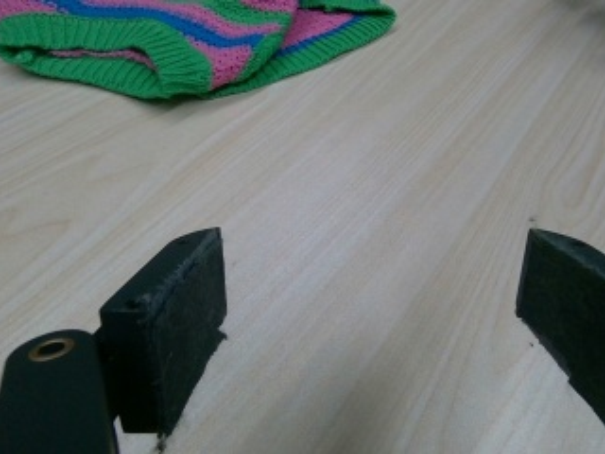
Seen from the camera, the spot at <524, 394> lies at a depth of 14 cm.
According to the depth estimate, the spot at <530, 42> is 27 cm from the camera.
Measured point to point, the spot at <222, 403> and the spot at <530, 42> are 29 cm apart.
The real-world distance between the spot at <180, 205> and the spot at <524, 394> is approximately 15 cm.
